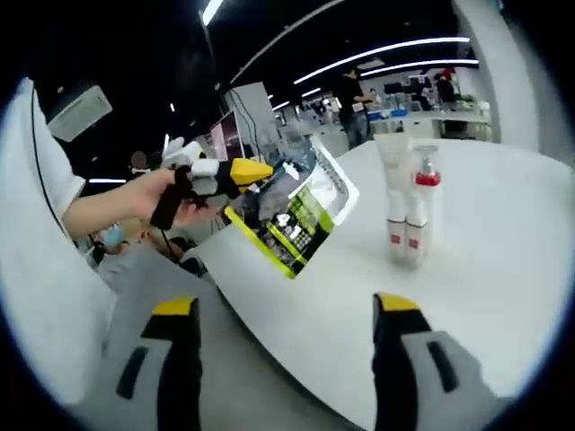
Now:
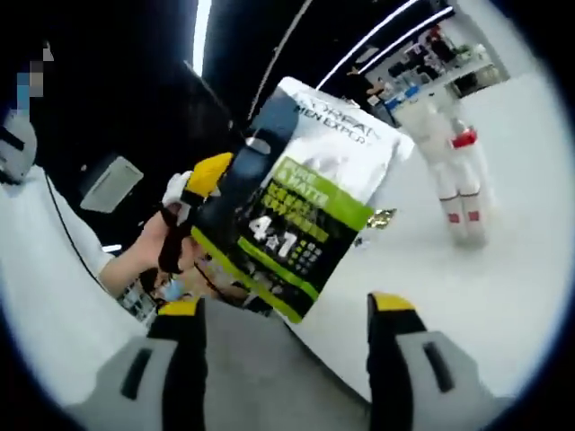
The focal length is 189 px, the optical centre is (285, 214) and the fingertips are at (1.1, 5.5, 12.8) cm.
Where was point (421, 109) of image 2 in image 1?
[400, 142]
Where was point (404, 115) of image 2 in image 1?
[383, 140]
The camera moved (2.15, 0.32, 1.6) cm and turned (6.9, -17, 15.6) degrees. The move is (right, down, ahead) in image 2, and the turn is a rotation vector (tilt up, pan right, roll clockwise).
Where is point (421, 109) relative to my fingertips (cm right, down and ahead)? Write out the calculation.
In image 1: (400, 142)
Lens distortion: too large to triangulate
Estimated depth ≈ 15.7 cm
Right of the camera ≈ 16.5 cm
Down from the camera ≈ -12.8 cm
From the fingertips = (right, down, depth) - fingertips = (16.5, -12.8, 15.7) - (1.1, 5.5, 12.8) = (15.4, -18.3, 2.9) cm
Between the fingers? no
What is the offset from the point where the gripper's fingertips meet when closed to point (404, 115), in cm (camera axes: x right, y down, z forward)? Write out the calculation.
In image 1: (383, 140)
Lens distortion: too large to triangulate
Estimated depth ≈ 18.2 cm
Right of the camera ≈ 15.3 cm
Down from the camera ≈ -12.8 cm
From the fingertips = (right, down, depth) - fingertips = (15.3, -12.8, 18.2) - (1.1, 5.5, 12.8) = (14.2, -18.3, 5.4) cm
Between the fingers? no
